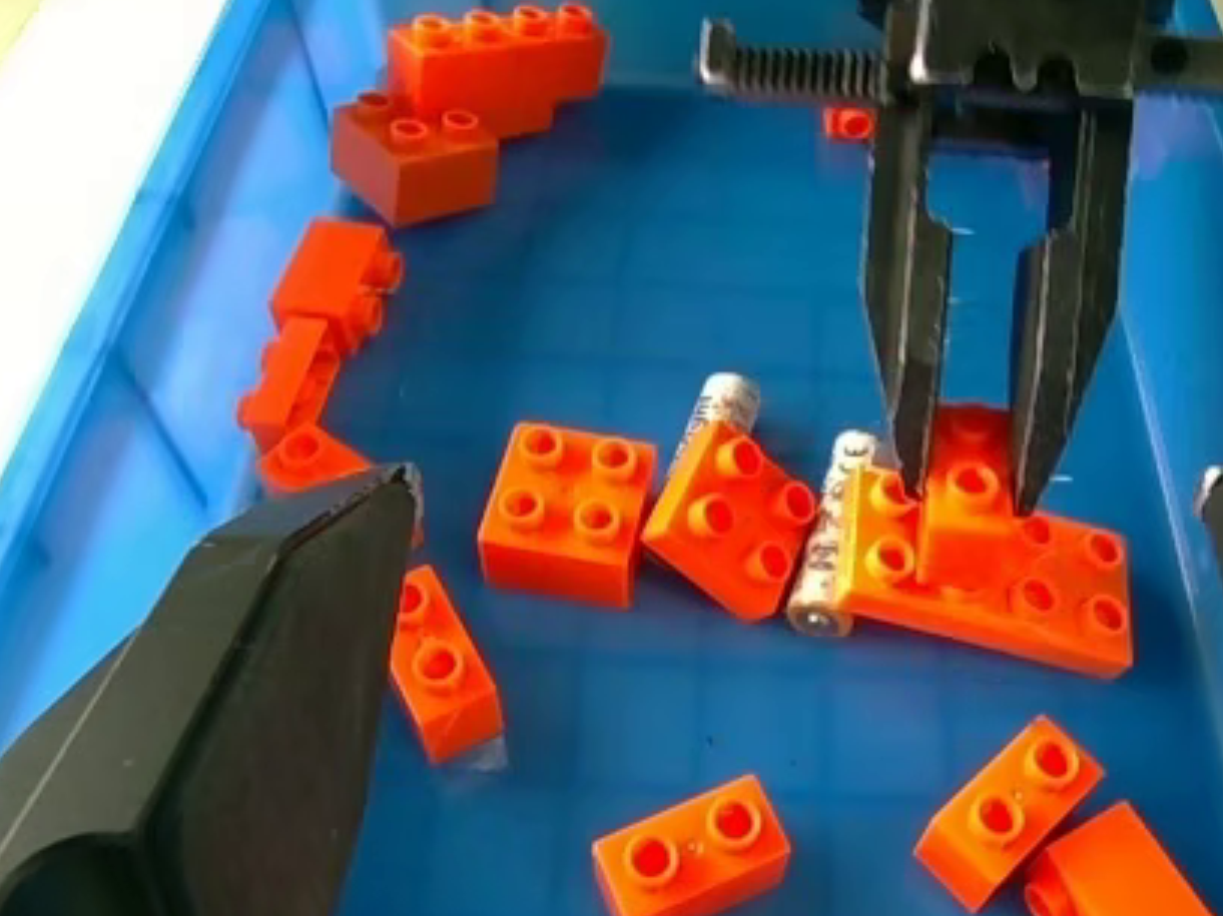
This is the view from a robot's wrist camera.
[request] What's the grasp width for the orange plate near (707, 851), in cm? Answer in JSON.
[reply] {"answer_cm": 1.7}
[request] For my lab report, what is the width of the small orange brick near (728, 521), in cm? Answer in JSON.
[reply] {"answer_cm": 2.8}
[request] In the real world, how long is the orange plate near (707, 851), in cm? Answer in JSON.
[reply] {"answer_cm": 3.0}
